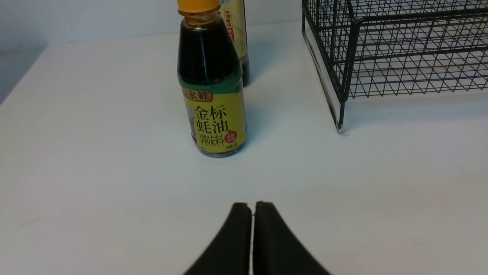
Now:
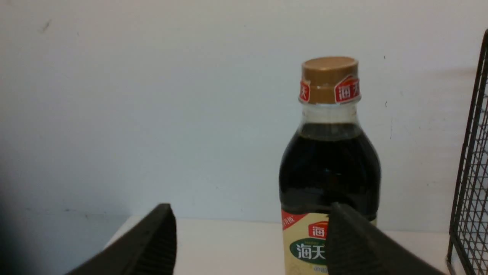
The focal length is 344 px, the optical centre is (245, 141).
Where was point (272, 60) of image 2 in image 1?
out of view
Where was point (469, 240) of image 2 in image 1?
[314, 7]
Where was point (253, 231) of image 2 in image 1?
[158, 36]
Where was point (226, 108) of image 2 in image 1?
out of view
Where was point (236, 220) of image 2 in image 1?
[142, 31]
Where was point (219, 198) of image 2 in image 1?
[122, 10]
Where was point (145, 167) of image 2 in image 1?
out of view
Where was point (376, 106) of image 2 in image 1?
out of view
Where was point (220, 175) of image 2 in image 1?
out of view
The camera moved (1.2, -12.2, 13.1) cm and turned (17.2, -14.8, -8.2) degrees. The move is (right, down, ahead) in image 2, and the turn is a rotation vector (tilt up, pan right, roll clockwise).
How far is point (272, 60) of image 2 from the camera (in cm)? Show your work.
In image 1: out of view, so can't triangulate
Estimated depth ≈ 36.9 cm
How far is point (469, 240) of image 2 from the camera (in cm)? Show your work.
In image 1: (314, 7)
Lens distortion: small
Corrected for the turn = (314, 7) rotated by (-17.2, 14.8, 8.2) degrees = (418, 127)
Disparity in y = 127 - 240 = -113 px
Pixels from centre = 127 - 141 = -14 px
Depth = (focal length × move down - pixels from centre × move ahead) / disparity = (344 × (-12.2) - (-14) × 13.1) / (-113) = (-4196.8 - (-183.4)) / (-113) = -4013.4 / (-113) = 35.5 cm
